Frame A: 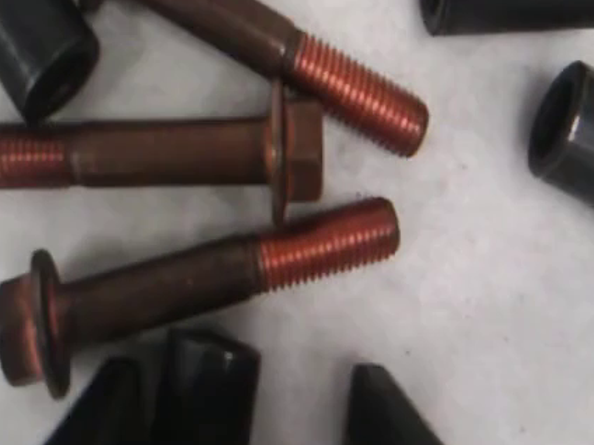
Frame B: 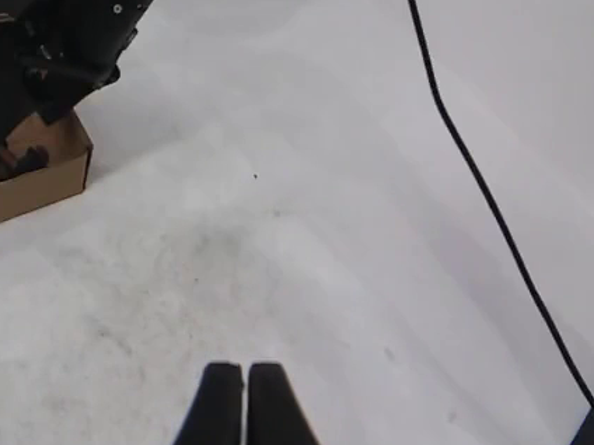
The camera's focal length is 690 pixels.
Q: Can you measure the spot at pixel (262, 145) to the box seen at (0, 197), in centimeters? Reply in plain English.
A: About 24.7 centimetres apart.
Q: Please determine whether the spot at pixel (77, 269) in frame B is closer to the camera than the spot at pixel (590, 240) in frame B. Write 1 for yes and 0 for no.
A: 1
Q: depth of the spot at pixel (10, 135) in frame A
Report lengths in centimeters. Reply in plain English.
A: Close to 12.0 centimetres.
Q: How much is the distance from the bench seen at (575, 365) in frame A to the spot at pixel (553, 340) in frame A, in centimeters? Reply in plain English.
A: It's about 0.6 centimetres.
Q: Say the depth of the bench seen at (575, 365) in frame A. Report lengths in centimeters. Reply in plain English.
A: The depth is 14.0 centimetres.
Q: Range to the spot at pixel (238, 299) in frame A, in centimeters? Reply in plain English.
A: Looks like 12.2 centimetres.
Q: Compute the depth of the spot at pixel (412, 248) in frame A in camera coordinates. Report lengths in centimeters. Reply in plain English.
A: Around 13.6 centimetres.
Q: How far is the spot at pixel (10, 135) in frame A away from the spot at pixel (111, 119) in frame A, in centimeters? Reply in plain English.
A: Approximately 1.9 centimetres.
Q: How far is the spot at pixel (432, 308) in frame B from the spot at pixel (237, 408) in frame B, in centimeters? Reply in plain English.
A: Roughly 47.2 centimetres in a straight line.
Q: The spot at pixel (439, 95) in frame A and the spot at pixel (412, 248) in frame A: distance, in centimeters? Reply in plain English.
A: Around 3.0 centimetres, point to point.
